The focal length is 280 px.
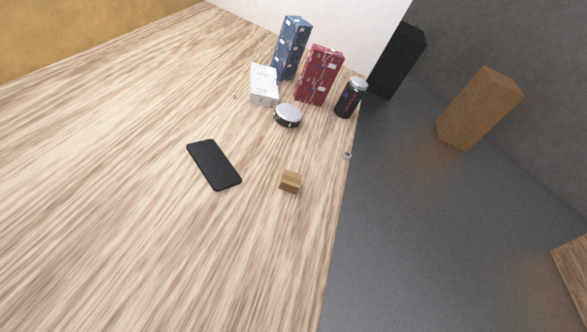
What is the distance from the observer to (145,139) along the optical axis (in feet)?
2.108

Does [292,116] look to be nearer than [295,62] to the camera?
Yes

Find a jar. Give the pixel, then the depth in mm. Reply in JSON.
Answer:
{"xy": [350, 97], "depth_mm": 920}

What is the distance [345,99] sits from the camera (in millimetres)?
934

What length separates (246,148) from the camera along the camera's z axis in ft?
2.398

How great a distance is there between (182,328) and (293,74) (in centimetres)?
85.1

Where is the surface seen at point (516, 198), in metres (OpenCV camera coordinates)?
(1.781, 0.257, 2.266)

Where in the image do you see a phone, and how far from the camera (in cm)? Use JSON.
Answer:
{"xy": [214, 164], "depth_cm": 64.9}

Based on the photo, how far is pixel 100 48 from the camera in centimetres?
80.3

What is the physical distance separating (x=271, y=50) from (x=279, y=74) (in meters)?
0.220

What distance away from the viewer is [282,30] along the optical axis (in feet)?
3.023

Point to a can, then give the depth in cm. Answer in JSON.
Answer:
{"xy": [287, 115], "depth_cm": 82.6}

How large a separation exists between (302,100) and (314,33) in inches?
17.87

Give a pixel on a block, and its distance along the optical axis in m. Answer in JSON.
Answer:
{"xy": [290, 181], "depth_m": 0.669}

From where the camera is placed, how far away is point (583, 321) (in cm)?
158.7

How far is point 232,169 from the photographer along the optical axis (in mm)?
658

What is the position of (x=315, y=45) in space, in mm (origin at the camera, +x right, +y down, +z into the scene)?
(65, -360, 851)

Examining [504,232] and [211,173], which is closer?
[211,173]

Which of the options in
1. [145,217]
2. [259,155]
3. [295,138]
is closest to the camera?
[145,217]

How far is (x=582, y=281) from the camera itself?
1675 mm

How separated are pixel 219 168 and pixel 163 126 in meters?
0.182
